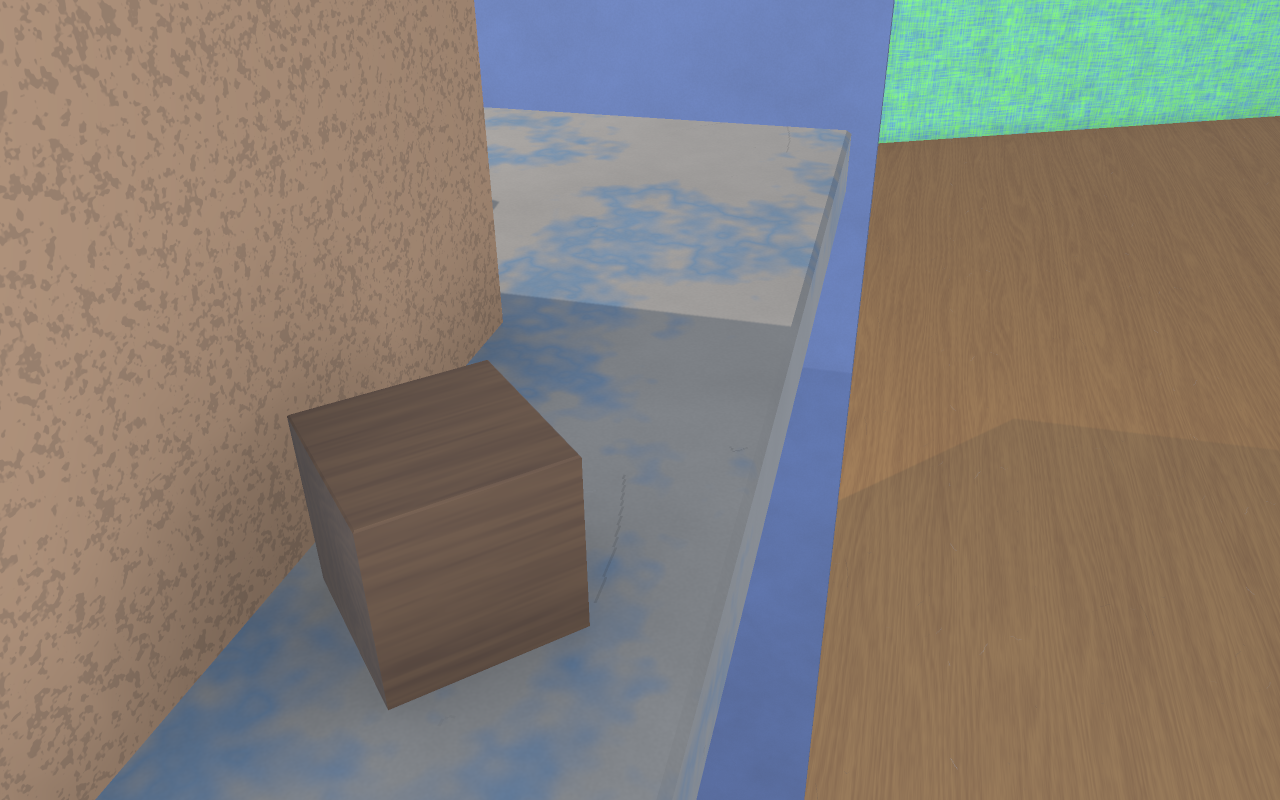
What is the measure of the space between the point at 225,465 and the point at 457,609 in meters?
0.05

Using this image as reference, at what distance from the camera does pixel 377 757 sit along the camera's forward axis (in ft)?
0.53

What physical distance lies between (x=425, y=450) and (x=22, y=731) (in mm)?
67

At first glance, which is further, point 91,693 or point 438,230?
point 438,230

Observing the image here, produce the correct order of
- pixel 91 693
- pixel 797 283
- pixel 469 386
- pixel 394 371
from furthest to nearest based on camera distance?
pixel 797 283 → pixel 394 371 → pixel 469 386 → pixel 91 693

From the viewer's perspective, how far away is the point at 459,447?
0.552 feet

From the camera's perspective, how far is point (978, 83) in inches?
106.54

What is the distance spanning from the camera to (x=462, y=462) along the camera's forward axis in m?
0.17

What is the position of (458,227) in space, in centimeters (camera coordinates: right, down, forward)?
(-4.5, -4.2, 25.3)

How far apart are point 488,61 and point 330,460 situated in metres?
0.41

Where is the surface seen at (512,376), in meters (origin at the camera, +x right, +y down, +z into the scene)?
(-0.033, -0.006, 0.263)

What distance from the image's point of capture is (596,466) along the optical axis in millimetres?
229

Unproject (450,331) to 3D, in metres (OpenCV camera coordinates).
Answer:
(-0.047, -0.017, 0.256)

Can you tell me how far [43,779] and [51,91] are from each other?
9.4cm

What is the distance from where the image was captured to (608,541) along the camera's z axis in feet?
0.68

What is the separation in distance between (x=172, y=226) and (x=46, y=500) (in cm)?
4.4

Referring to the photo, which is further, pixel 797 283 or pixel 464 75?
pixel 797 283

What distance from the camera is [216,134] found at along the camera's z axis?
0.16 meters

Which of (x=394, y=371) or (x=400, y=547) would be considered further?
(x=394, y=371)

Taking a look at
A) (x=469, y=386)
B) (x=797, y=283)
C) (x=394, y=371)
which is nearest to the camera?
(x=469, y=386)

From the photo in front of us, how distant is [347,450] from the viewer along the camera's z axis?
0.551 ft

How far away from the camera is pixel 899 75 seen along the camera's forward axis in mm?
2656

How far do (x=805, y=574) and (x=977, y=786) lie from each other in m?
0.51
